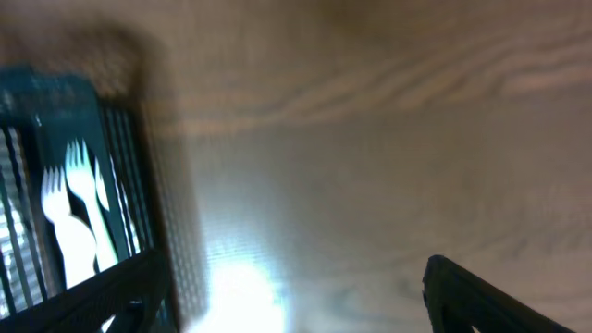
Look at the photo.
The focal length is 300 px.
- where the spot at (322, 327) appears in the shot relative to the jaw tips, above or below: below
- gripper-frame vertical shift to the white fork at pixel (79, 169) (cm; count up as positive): -5.4
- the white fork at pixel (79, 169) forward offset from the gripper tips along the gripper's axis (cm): 19.0
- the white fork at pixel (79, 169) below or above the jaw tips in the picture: above
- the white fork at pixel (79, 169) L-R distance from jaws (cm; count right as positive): -21.1
